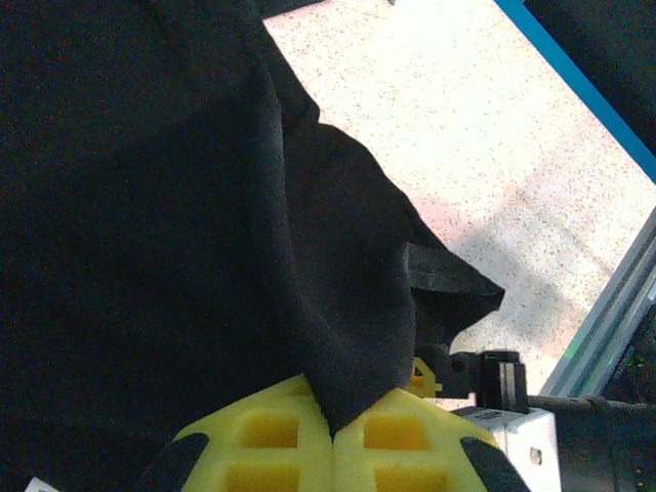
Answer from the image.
**Of pixel (x=48, y=101) and pixel (x=589, y=203), which is a longer way from the camera? Answer in a sentence.**
Of pixel (x=48, y=101) and pixel (x=589, y=203), the camera is farther from pixel (x=589, y=203).

**Find the distance between pixel (x=575, y=147) and the camera. Answer in a sentence.**
Relative to the camera, pixel (x=575, y=147) sits at a depth of 18.9in.

**Looking at this photo, is pixel (x=452, y=35) farther from the camera than pixel (x=288, y=417)? Reply YES or NO.**
YES

**How far off is pixel (x=545, y=100) from whoever took this picture? Answer in a sentence.**
Judging by eye, pixel (x=545, y=100) is 19.3in from the camera.

